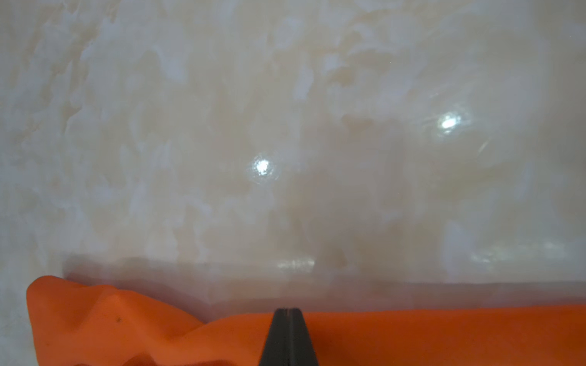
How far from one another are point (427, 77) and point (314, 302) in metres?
0.097

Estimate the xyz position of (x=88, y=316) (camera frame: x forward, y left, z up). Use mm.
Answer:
(152, 121, -73)

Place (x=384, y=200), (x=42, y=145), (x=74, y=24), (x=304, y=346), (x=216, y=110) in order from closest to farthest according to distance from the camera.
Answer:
(x=304, y=346)
(x=384, y=200)
(x=216, y=110)
(x=74, y=24)
(x=42, y=145)

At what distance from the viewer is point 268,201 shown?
0.393 ft

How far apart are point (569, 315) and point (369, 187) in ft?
0.224

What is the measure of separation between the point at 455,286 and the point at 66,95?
23.5cm

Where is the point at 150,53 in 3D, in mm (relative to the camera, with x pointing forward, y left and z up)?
(136, 76, 64)

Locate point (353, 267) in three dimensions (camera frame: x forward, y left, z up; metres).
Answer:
(0.109, -0.025, -0.033)

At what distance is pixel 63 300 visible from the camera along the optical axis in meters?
0.161

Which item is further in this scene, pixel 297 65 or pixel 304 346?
pixel 297 65

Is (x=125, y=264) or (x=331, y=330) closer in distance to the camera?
(x=331, y=330)

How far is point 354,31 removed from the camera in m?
0.099

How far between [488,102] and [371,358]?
0.094 meters

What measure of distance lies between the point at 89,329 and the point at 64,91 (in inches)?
5.49

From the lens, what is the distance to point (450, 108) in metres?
0.090

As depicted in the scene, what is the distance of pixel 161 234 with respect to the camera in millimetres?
147

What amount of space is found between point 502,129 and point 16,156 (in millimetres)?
299

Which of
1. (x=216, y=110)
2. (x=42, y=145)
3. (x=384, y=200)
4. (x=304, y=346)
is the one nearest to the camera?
(x=304, y=346)

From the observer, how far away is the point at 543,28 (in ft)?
0.260

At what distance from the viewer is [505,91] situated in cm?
8.4

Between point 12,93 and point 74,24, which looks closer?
point 74,24

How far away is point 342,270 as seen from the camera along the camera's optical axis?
0.362 feet

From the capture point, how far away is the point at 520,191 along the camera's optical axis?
8.6 centimetres
